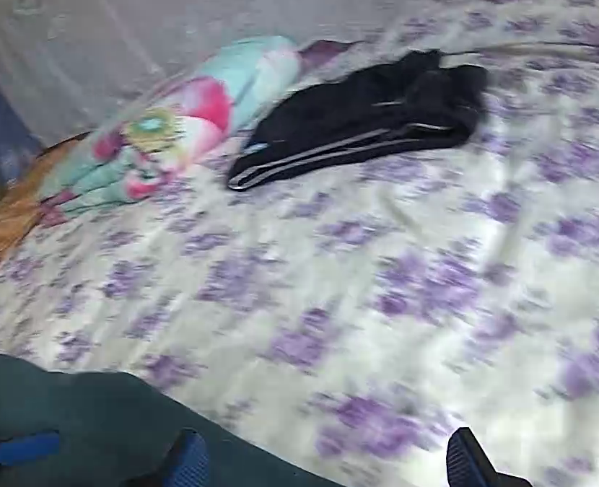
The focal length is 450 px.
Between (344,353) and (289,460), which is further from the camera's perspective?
(344,353)

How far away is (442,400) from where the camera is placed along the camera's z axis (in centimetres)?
17.5

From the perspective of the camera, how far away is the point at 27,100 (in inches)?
43.87

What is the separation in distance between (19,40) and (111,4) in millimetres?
361

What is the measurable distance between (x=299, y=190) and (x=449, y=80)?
0.656 feet

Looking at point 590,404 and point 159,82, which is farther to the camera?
point 159,82

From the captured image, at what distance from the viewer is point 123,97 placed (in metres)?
1.060

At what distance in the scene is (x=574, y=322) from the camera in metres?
0.178

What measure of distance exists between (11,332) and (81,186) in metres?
0.316

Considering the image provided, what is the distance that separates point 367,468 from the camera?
0.158 meters

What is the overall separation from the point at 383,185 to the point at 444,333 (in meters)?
0.178

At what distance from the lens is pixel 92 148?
65.3cm

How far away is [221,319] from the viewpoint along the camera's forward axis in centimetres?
30.0

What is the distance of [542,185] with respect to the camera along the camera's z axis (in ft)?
0.920

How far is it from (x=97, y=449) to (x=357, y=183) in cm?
28.9

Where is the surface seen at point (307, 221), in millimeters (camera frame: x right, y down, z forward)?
(6, -18, 363)

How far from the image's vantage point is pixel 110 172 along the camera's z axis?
0.642 meters

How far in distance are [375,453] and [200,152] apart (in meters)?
0.541

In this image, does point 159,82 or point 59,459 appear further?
point 159,82

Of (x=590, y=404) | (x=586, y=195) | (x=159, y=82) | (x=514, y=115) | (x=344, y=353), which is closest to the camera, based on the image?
(x=590, y=404)

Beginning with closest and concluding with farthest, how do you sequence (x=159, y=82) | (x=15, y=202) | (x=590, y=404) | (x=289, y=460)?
(x=590, y=404), (x=289, y=460), (x=15, y=202), (x=159, y=82)

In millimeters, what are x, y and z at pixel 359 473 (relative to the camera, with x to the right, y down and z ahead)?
(23, 91, 158)

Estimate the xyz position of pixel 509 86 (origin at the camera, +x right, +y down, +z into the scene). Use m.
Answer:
(0.240, -0.194, 0.460)
